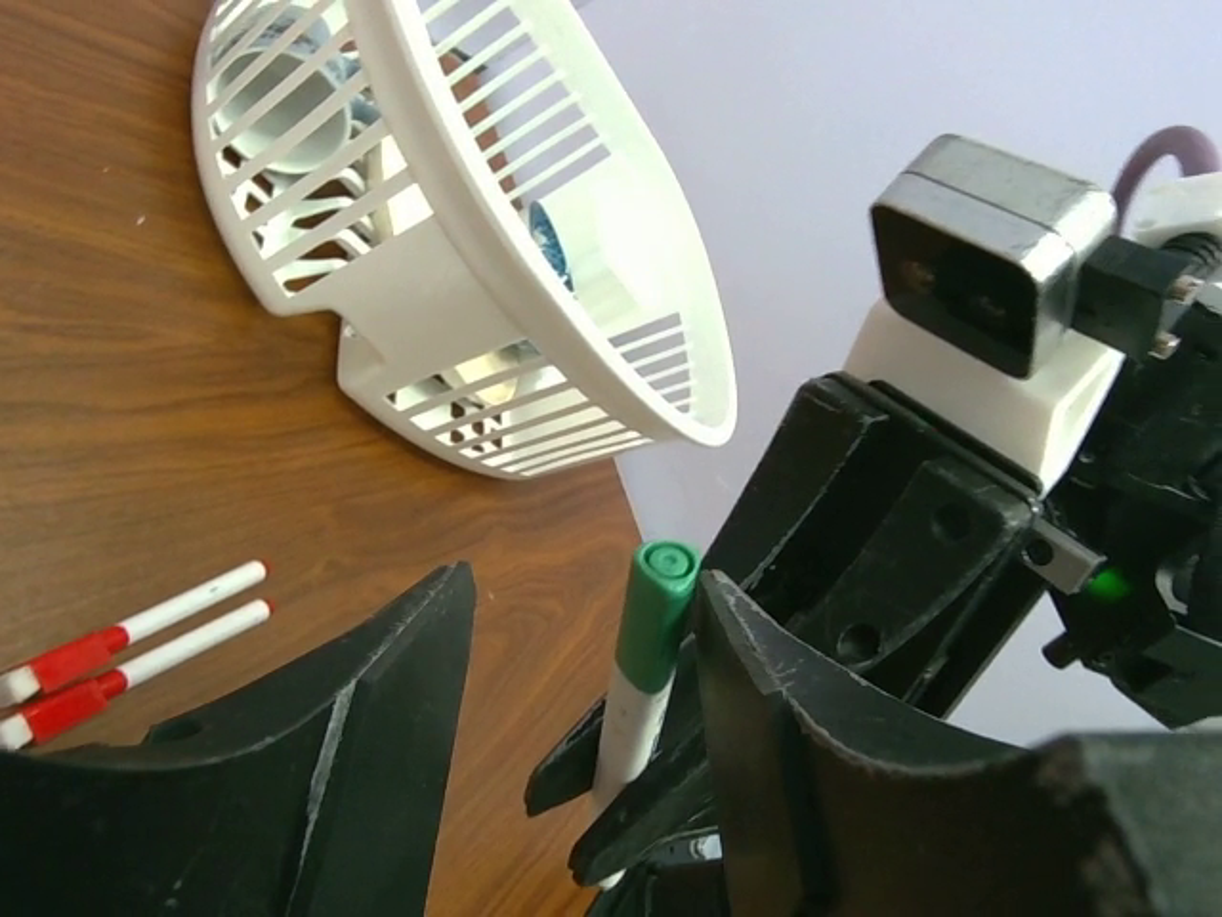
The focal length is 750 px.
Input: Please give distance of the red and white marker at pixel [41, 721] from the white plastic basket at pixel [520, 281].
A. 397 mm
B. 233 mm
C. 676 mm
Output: B.
